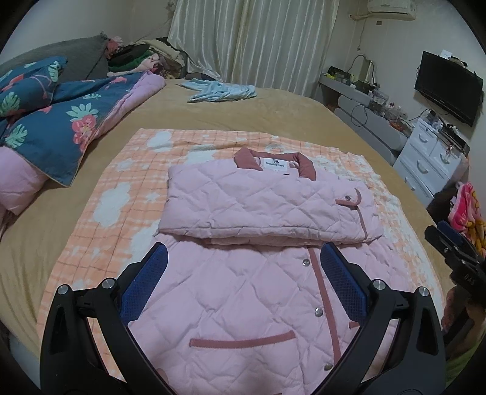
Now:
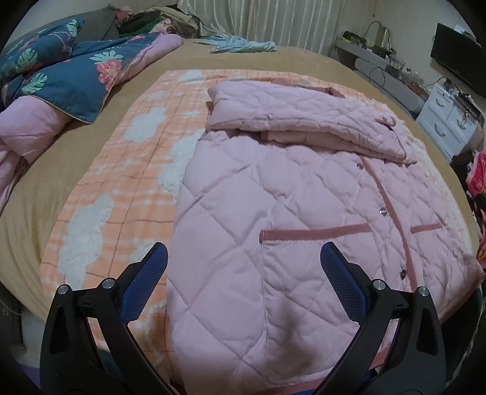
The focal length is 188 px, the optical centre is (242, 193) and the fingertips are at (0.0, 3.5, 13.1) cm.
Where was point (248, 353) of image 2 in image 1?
out of view
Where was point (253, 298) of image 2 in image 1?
[184, 381]
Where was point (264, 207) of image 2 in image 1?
[194, 320]
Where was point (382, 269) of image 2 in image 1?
[300, 368]
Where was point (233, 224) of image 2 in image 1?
[169, 333]
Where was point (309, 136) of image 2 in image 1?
[253, 239]
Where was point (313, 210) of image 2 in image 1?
[236, 324]
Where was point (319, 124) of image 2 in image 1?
[261, 231]
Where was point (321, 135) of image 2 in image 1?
[266, 238]
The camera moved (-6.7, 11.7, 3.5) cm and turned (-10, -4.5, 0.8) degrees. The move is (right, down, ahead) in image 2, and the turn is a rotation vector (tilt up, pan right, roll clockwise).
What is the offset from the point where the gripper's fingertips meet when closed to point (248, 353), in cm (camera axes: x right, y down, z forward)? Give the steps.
Same point in image 1: out of view, so can't triangulate
Depth ≈ 11.7 cm
Right of the camera ≈ 0.5 cm
Down from the camera ≈ 13.7 cm
Offset = (right, down, depth) − fingertips = (0.5, 13.7, 11.7) − (0.0, 3.5, 13.1) = (0.5, 10.2, -1.4) cm
Between the fingers? no
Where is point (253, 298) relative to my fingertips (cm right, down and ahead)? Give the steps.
Same point in image 1: (184, 381)
Lens distortion: too large to triangulate
Depth ≈ 14.1 cm
Right of the camera ≈ 0.9 cm
Down from the camera ≈ 8.9 cm
Offset = (right, down, depth) − fingertips = (0.9, 8.9, 14.1) − (0.0, 3.5, 13.1) = (0.9, 5.4, 1.0) cm
Between the fingers? no
